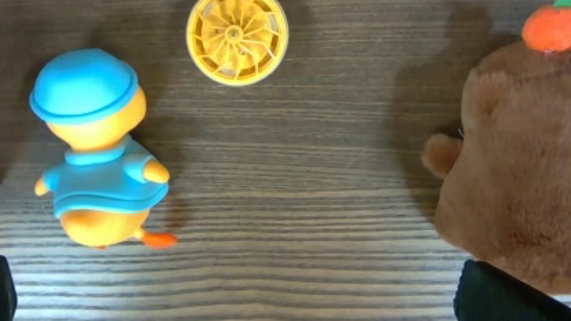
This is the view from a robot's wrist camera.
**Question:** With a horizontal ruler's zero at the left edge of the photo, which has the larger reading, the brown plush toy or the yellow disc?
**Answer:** the brown plush toy

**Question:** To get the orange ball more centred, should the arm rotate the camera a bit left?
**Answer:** no

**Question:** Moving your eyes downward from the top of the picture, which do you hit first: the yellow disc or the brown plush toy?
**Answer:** the yellow disc

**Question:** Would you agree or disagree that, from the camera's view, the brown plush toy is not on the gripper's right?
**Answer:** disagree

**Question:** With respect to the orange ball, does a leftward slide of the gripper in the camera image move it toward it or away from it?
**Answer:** away from it

